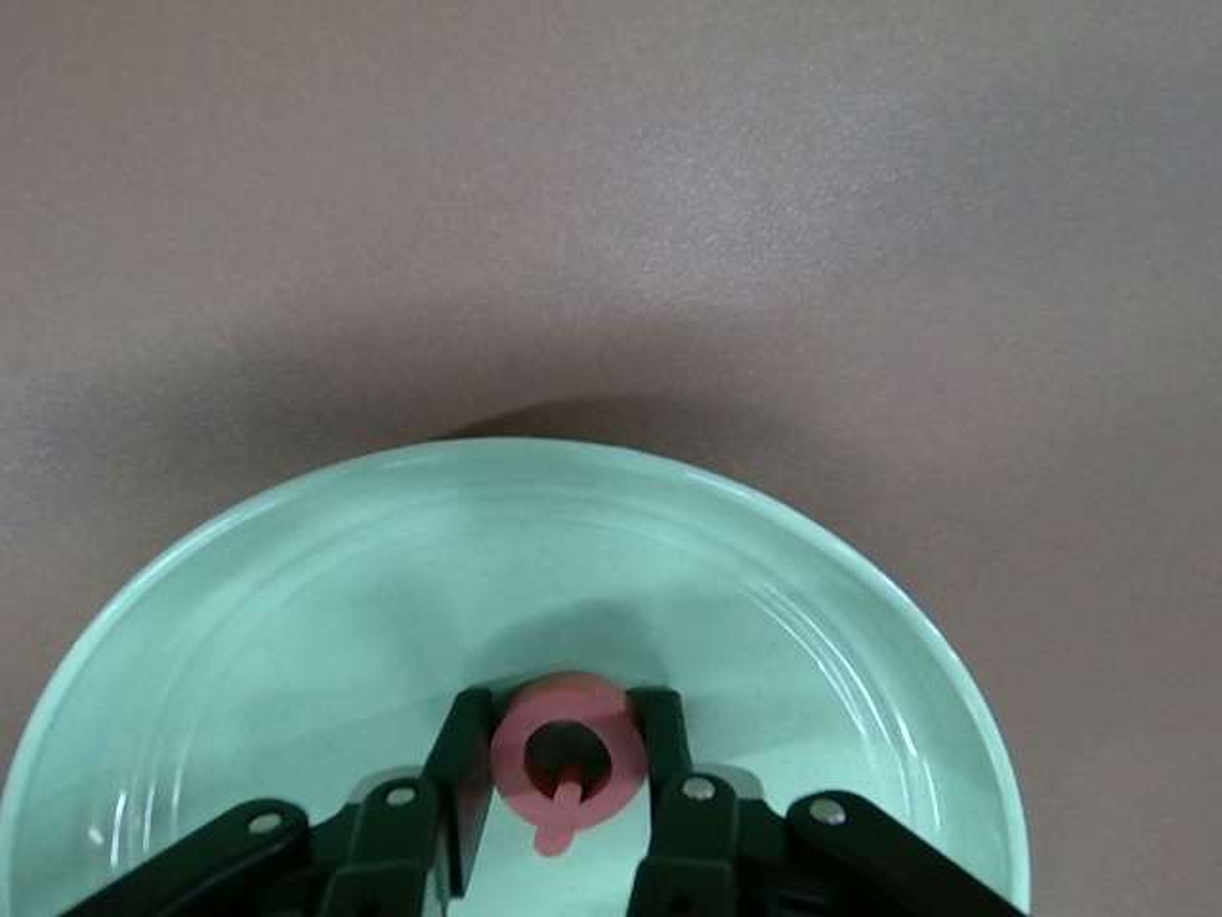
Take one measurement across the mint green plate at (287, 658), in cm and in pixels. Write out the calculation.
Real span ≈ 16.2 cm
Opposite edges: (54, 679), (967, 672)
Apparent span = √((967 - 54)² + (679 - 672)²) = 913 px
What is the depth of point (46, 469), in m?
0.15
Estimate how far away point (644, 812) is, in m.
0.16
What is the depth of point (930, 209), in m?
0.14
